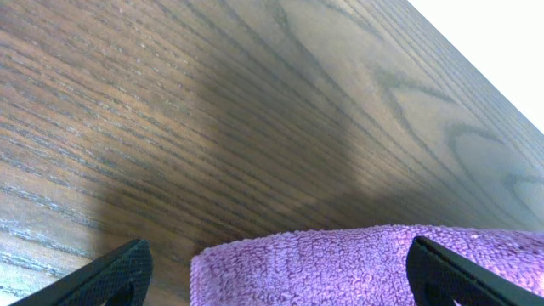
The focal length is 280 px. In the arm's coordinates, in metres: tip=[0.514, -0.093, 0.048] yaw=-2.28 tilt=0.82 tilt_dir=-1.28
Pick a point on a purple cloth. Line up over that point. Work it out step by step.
Purple cloth: at (325, 267)
Where the gripper would land: (220, 238)
Gap right in the picture ≈ 0.050 m
Gap up in the picture ≈ -0.014 m
Picture right, in the arm's axes = (cos(yaw), sin(yaw)) = (cos(-2.28), sin(-2.28)) = (-0.651, -0.759)
Picture up, in the arm's axes = (-sin(yaw), cos(yaw)) = (0.759, -0.651)
Move = gap right × picture right + gap up × picture up = 0.050 × (-0.651, -0.759) + (-0.014) × (0.759, -0.651) = (-0.043, -0.029) m
Target = tip + move = (0.514, -0.093) + (-0.043, -0.029) = (0.471, -0.122) m
Length of the move = √((-0.043)² + (-0.029)²) = 0.052 m
Already lined up (within 0.02 m)? 0.052 ≥ 0.02, so no
